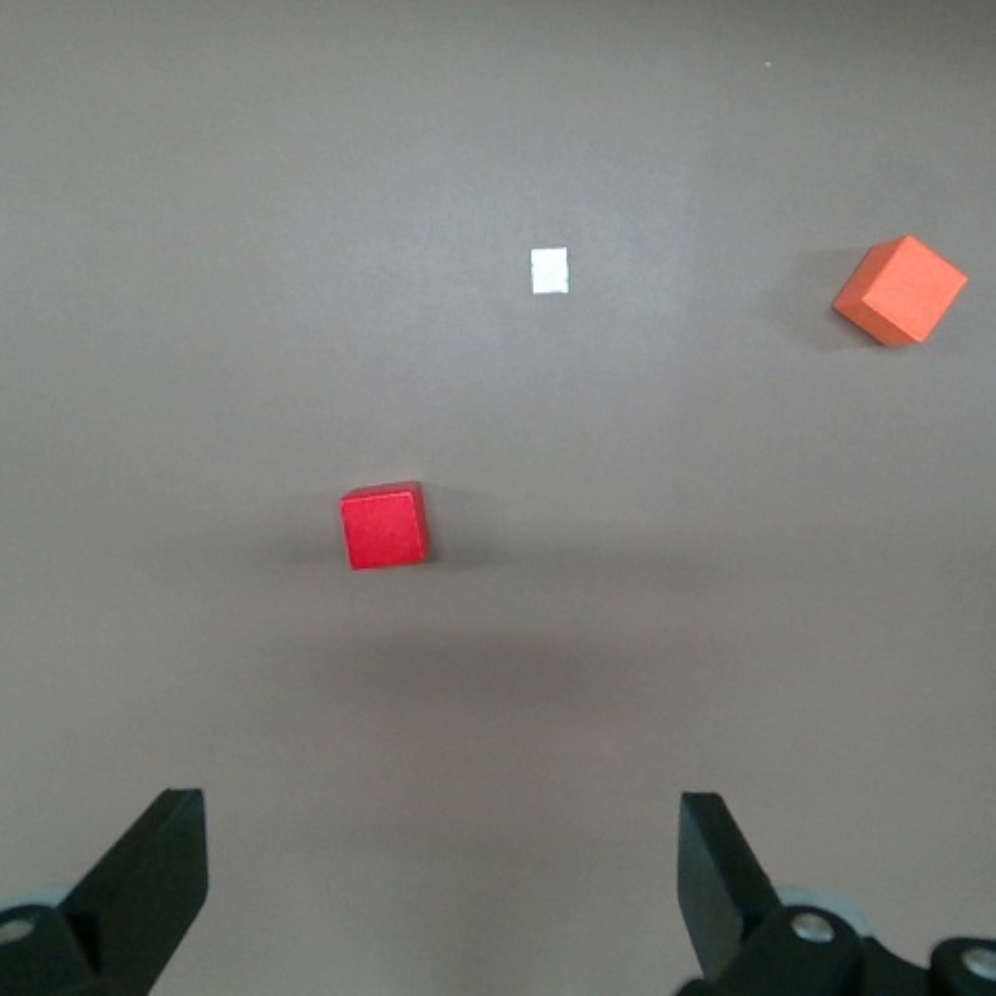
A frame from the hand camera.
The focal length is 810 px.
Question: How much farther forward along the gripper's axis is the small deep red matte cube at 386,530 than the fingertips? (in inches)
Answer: 14.5 in

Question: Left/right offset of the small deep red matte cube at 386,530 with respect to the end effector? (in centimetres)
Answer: left by 6.2 cm

